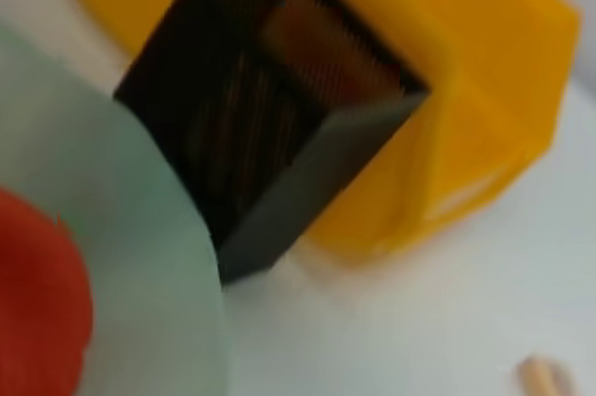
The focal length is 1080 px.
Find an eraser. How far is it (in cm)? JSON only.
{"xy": [550, 393], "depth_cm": 49.6}
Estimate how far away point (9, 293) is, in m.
0.303
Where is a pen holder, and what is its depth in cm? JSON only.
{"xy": [272, 116], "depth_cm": 36.4}
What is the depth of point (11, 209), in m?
0.300
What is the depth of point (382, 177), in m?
0.437
